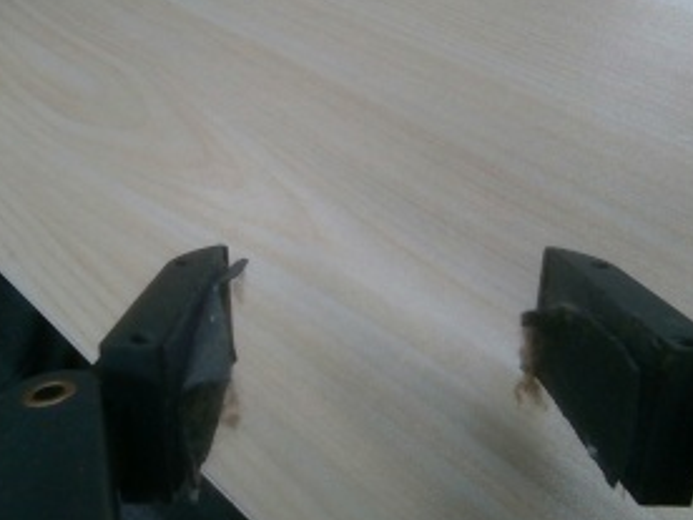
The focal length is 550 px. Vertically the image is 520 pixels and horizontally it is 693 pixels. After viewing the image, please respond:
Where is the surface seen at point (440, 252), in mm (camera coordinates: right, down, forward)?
(25, -2, 144)

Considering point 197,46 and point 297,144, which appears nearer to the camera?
point 297,144

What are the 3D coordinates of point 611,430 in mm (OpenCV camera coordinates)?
(38, 24, 79)

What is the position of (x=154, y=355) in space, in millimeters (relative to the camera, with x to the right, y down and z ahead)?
(-23, 12, 66)

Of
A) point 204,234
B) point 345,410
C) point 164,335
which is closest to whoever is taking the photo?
point 164,335

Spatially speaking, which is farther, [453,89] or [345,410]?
[453,89]

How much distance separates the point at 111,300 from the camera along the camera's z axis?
150mm

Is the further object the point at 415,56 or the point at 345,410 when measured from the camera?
the point at 415,56

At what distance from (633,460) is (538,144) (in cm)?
10.1

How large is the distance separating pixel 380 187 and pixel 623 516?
0.10m

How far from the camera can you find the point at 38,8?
21.3 cm

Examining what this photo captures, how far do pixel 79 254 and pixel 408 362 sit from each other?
10.0 cm

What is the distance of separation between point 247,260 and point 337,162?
0.04 m

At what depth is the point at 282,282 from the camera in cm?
14.6

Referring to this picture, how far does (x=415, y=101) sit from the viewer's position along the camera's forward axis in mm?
167

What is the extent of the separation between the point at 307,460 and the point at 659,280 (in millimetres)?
94

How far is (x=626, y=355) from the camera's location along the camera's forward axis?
0.07 metres

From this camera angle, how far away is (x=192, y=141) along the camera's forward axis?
0.17m

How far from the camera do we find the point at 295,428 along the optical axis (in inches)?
5.06

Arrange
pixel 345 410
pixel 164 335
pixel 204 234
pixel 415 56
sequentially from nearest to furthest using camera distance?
pixel 164 335, pixel 345 410, pixel 204 234, pixel 415 56

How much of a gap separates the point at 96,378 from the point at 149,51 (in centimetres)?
16.0

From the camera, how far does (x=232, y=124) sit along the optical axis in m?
0.17

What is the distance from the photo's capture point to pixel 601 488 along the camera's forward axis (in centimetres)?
11.5
